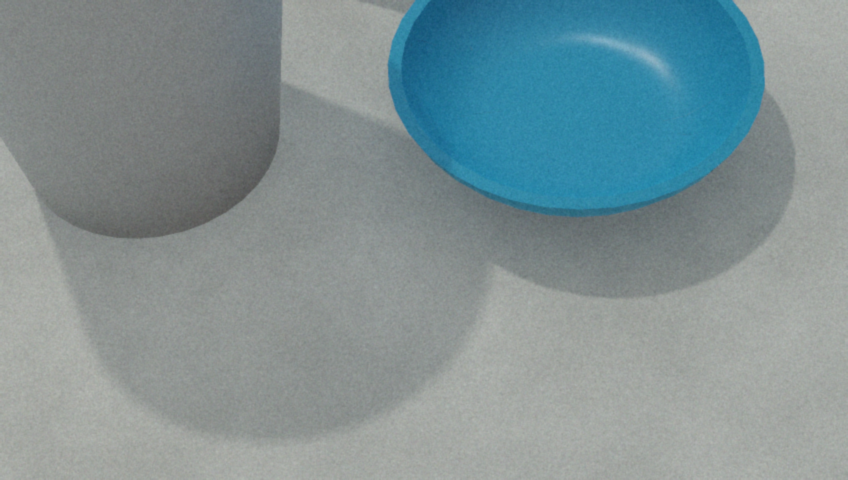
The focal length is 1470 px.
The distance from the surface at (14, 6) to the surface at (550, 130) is 13 cm.
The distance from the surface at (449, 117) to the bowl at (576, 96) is 3 cm.
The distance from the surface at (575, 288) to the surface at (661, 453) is 4 cm.
